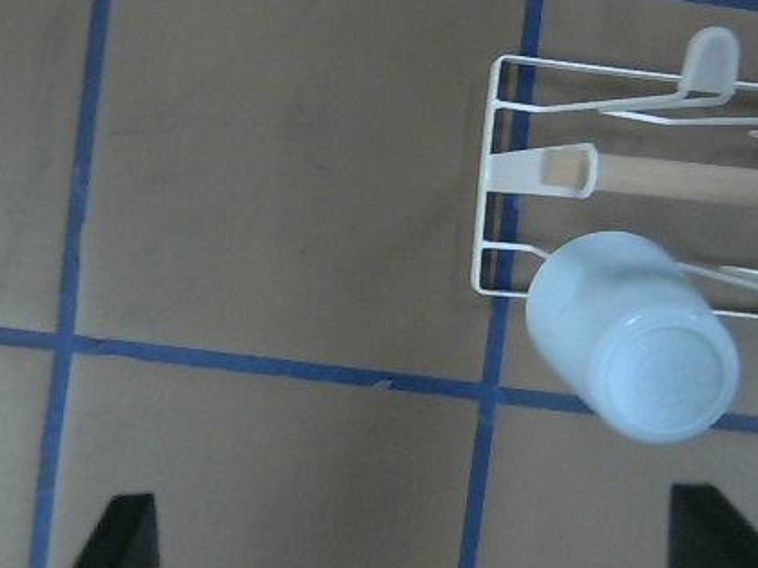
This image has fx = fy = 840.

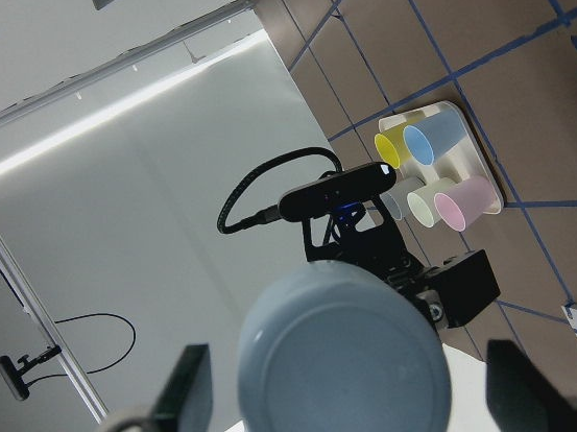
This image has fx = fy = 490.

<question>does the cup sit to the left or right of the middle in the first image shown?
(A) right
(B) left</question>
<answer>(A)</answer>
